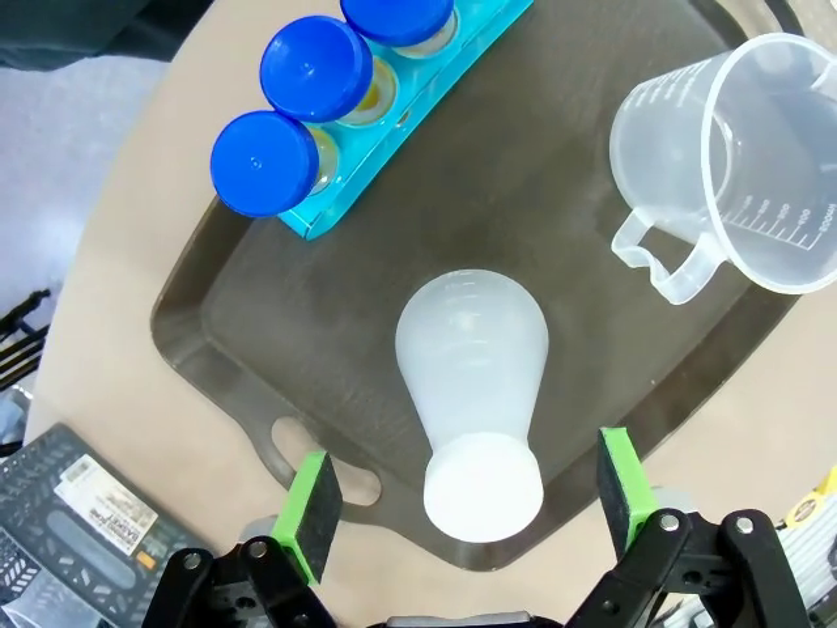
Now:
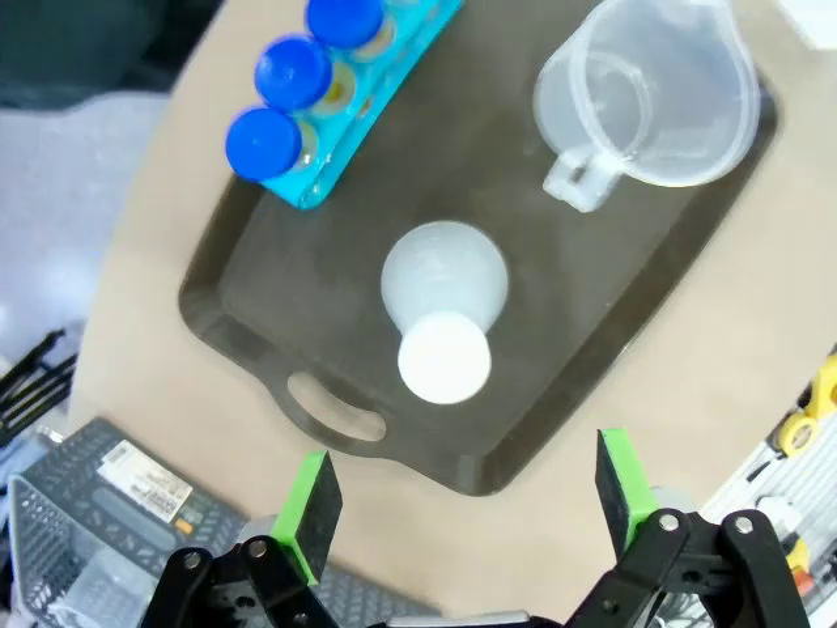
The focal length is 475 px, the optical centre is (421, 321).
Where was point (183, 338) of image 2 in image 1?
[157, 360]
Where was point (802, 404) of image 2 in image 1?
hidden
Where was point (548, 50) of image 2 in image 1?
[635, 80]
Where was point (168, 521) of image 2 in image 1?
[128, 553]
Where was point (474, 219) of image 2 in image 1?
[517, 269]
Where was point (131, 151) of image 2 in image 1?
[136, 114]
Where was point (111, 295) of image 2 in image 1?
[79, 297]
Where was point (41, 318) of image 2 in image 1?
[27, 275]
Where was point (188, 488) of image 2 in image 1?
[154, 515]
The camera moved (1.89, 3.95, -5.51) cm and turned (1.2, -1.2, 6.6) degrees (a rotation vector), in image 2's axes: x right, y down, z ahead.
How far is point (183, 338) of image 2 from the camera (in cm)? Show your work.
Same point in image 1: (157, 360)
Lens distortion: too large to triangulate
Depth by eye ≈ 35.6 cm
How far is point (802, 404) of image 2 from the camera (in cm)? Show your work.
Same point in image 1: hidden, so can't triangulate
Depth by eye ≈ 48.3 cm
